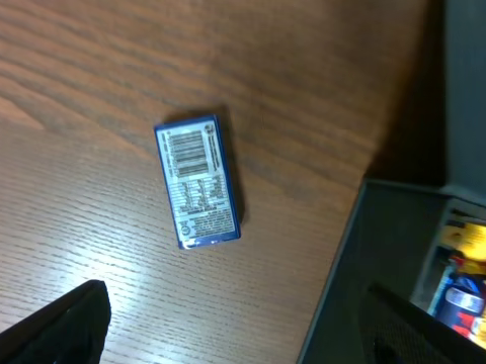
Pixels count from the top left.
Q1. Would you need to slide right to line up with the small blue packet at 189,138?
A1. no

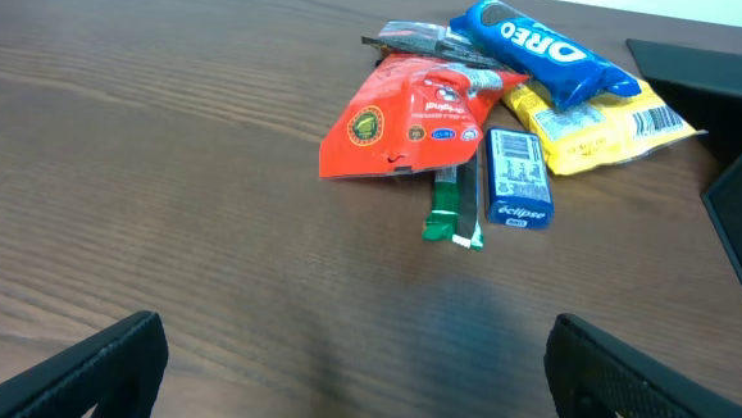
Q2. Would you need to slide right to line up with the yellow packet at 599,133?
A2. yes

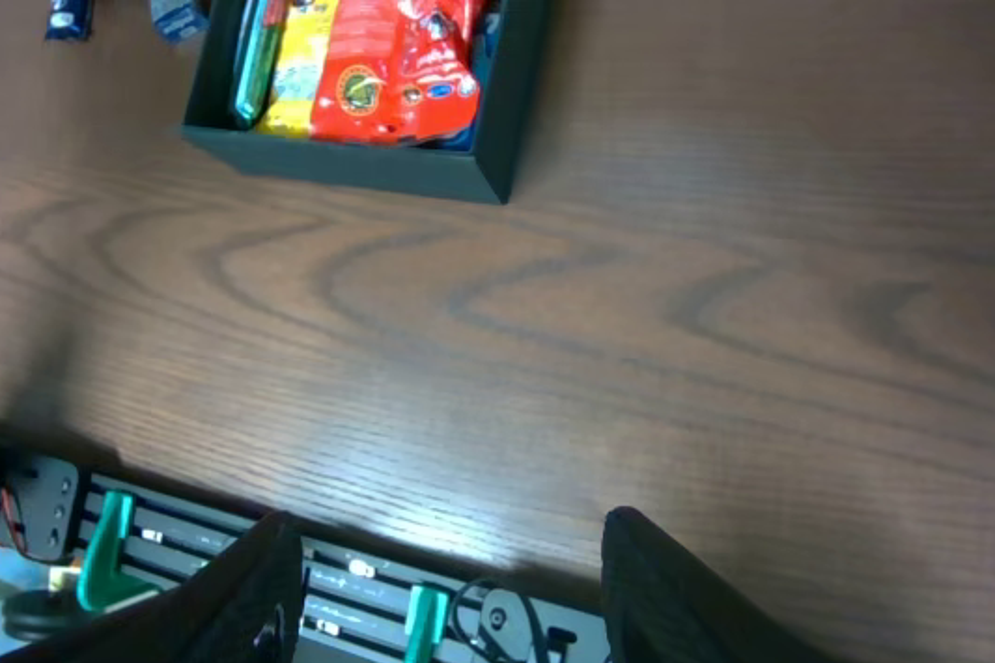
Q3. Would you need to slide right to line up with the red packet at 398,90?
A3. no

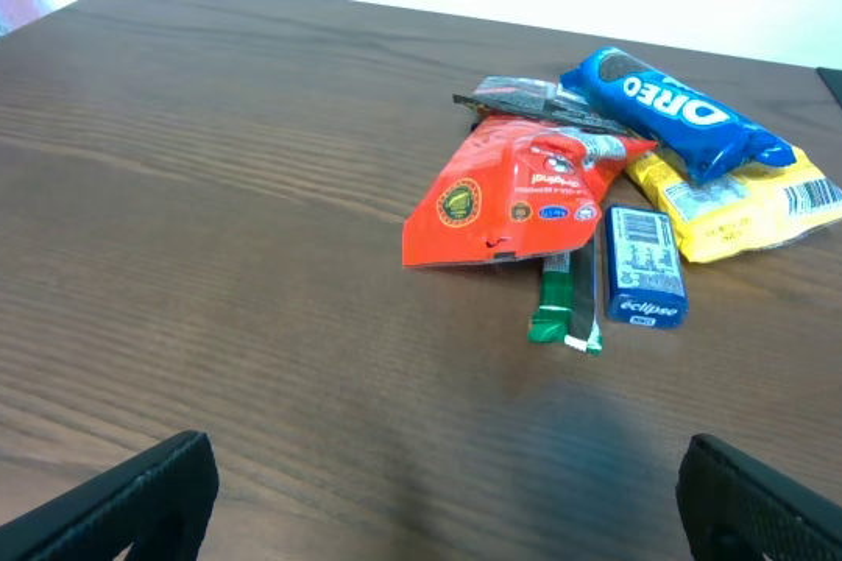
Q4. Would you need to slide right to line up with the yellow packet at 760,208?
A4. yes

